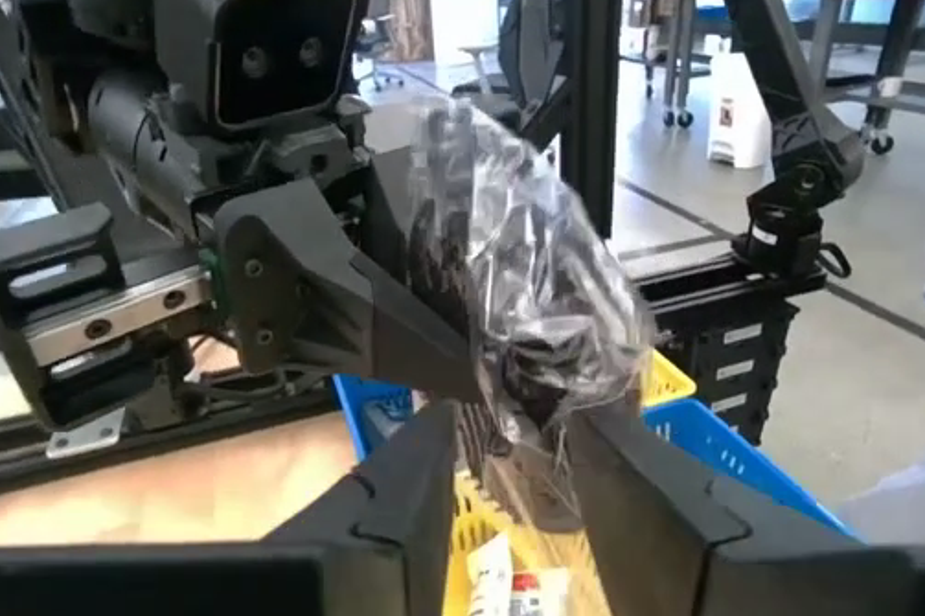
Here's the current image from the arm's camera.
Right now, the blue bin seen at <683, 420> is 317mm from the gripper tips.
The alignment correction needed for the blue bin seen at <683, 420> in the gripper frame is 139mm right and 143mm down.
